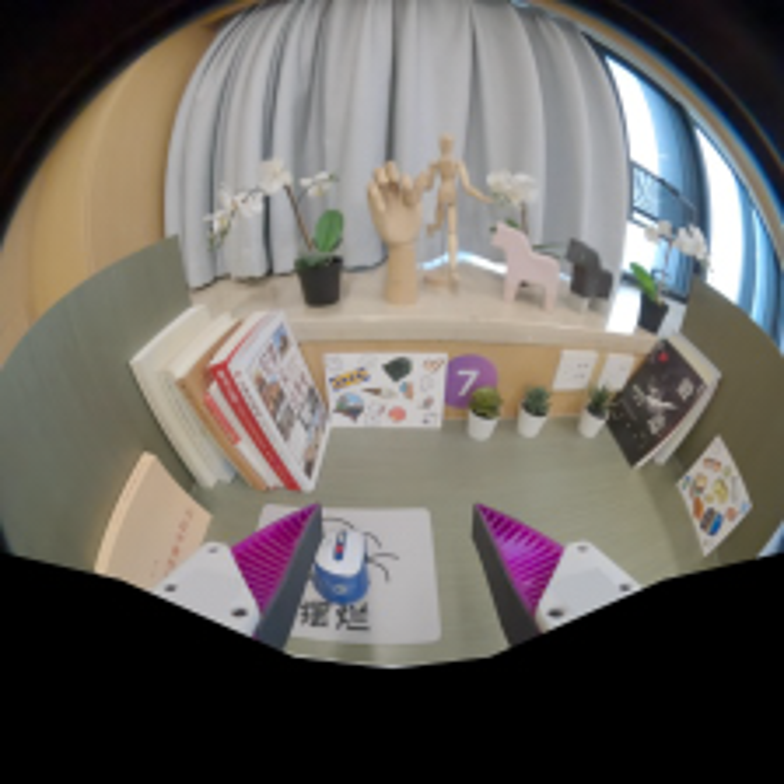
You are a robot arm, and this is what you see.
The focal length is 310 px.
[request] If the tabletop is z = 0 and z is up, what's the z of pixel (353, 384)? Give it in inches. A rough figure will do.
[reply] approx. 4 inches
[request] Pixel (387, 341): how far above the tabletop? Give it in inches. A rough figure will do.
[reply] approx. 7 inches
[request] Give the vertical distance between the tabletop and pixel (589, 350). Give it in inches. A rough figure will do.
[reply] approx. 7 inches
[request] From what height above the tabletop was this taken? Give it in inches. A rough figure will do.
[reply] approx. 16 inches
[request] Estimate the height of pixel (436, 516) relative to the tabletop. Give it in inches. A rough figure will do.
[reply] approx. 0 inches
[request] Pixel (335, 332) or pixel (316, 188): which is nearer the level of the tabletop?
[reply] pixel (335, 332)
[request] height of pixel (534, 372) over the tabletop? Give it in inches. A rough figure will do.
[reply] approx. 4 inches
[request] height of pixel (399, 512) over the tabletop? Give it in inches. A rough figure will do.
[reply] approx. 0 inches
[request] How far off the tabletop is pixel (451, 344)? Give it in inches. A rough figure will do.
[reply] approx. 6 inches
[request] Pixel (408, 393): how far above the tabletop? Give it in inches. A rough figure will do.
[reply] approx. 3 inches
